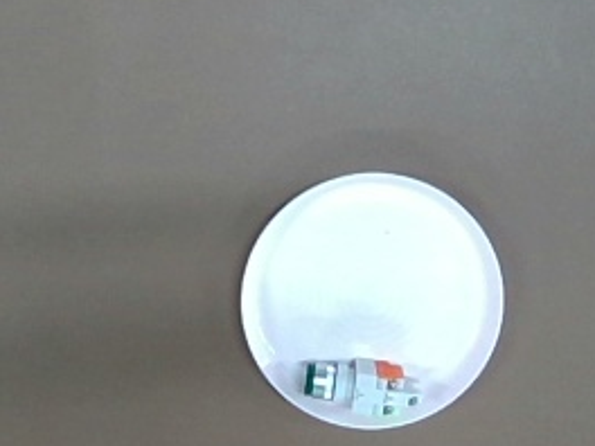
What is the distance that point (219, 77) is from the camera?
0.61 m

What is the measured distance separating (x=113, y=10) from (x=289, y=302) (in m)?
0.24

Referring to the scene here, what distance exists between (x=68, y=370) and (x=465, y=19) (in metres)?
0.38

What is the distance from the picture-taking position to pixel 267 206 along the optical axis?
2.049ft

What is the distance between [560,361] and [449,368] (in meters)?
0.08

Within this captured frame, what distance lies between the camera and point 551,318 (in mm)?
635

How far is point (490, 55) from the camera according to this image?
0.61 meters

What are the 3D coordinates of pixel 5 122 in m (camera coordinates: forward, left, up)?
(0.616, 0.207, 0.071)

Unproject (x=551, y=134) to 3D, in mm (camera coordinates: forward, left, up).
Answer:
(617, -179, 63)

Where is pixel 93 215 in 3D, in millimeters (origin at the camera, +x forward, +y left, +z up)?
(625, 146, 6)

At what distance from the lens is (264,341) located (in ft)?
2.06

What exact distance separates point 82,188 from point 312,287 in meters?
0.18

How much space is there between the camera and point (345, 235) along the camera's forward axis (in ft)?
2.05

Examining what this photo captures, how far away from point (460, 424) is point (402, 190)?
7.14 inches

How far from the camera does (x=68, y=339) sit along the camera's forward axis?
2.092 feet

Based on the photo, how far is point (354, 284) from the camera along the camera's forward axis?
2.064 feet

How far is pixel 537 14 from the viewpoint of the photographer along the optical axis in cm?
60.5

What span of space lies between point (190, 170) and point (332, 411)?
7.86 inches
